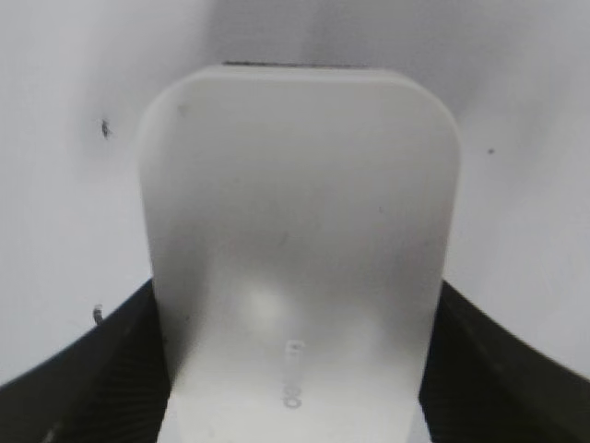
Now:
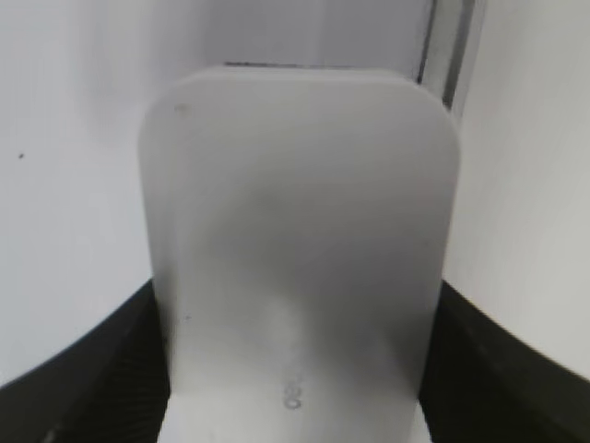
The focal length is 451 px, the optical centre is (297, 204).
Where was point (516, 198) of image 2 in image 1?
out of view
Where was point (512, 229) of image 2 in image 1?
out of view
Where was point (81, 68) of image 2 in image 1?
[519, 79]
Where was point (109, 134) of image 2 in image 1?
[508, 143]
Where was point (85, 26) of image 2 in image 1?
[542, 42]
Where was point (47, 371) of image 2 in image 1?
on the gripper
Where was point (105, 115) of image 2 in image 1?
[515, 126]
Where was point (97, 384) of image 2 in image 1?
on the gripper
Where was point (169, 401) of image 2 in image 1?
on the gripper
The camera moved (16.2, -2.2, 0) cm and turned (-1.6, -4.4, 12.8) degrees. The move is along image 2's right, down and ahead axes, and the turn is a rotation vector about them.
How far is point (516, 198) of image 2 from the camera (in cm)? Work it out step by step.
Same point in image 1: out of view, so can't triangulate
Depth by eye ≈ 20.3 cm
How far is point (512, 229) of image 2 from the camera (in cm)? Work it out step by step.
Same point in image 1: out of view, so can't triangulate
Depth by eye ≈ 20.9 cm
